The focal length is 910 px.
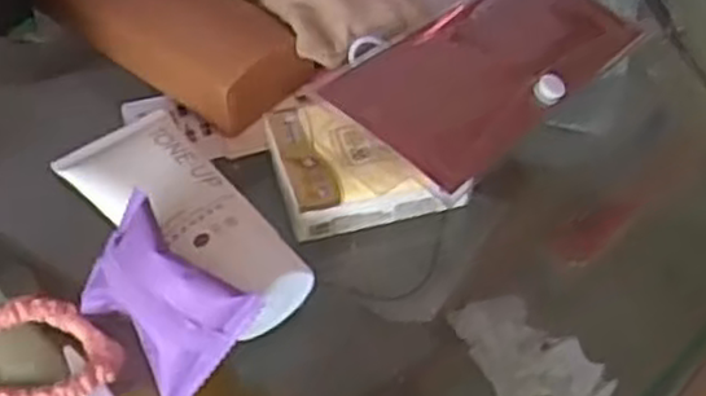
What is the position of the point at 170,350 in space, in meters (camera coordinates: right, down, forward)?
(-0.062, 0.052, 0.315)

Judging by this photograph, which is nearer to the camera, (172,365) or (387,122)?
(172,365)

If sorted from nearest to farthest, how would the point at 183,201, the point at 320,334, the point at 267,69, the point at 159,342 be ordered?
the point at 159,342, the point at 183,201, the point at 267,69, the point at 320,334

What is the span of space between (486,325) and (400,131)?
0.338m

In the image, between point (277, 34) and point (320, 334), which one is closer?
point (277, 34)

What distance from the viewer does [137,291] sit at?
31.5 cm

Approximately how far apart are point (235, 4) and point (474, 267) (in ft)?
1.092

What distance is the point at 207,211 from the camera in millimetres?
350

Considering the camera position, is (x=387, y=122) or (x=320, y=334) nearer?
(x=387, y=122)

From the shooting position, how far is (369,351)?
0.659 meters

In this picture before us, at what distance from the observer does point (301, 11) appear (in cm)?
40.6

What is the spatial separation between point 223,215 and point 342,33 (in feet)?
0.374

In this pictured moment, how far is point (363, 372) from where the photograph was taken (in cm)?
66.0

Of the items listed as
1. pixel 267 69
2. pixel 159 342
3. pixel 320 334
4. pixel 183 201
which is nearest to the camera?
pixel 159 342

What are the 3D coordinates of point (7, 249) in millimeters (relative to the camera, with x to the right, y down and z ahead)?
(-193, 28, 519)

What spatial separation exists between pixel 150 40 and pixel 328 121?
0.095m

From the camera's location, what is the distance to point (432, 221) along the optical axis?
65.5 centimetres

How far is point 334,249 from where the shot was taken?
0.658m

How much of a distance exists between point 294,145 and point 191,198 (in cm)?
4.7

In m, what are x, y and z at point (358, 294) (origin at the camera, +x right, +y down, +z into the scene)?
(0.004, 0.069, 0.657)

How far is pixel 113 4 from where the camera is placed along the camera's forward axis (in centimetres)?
40.9

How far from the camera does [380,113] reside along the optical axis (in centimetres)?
37.3

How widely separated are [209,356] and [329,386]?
14.12 inches
